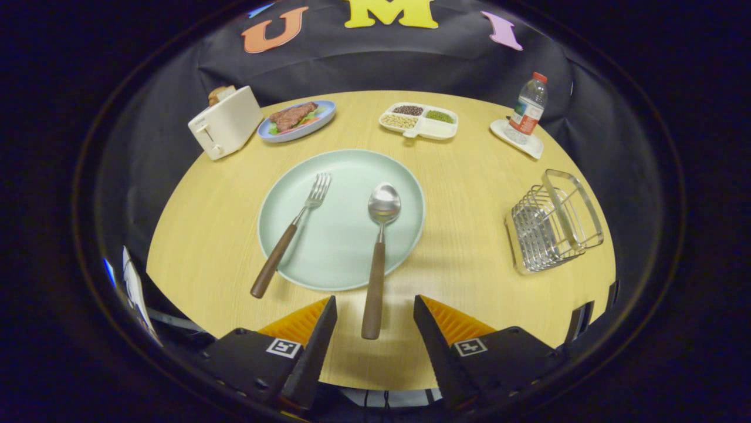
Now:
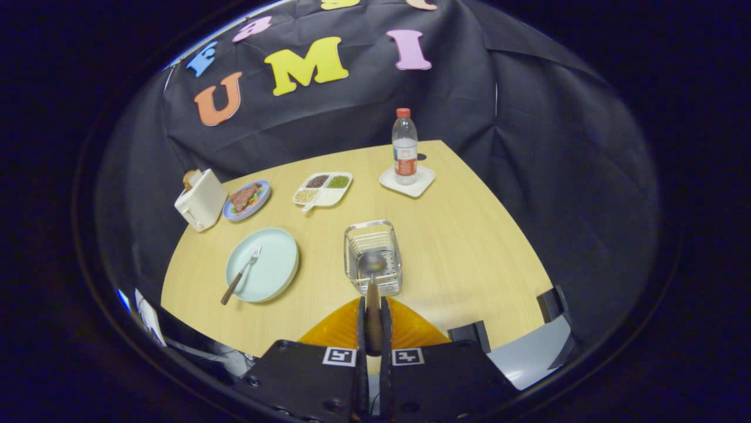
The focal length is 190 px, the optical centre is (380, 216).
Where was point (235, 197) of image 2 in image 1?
[279, 115]
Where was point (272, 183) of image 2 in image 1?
[336, 104]
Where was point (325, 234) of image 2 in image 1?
[446, 174]
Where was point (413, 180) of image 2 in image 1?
[524, 141]
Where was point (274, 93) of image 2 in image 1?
[346, 25]
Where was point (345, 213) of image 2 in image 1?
[461, 153]
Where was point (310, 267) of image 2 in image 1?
[436, 220]
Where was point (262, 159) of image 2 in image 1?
[313, 87]
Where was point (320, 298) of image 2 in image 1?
[461, 272]
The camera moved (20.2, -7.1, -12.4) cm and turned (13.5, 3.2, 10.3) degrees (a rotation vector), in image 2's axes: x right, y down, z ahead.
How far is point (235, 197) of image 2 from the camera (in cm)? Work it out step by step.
In image 1: (279, 115)
Lens distortion: too large to triangulate
Estimated depth ≈ 52.9 cm
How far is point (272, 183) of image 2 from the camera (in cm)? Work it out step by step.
In image 1: (336, 104)
Lens distortion: too large to triangulate
Estimated depth ≈ 64.2 cm
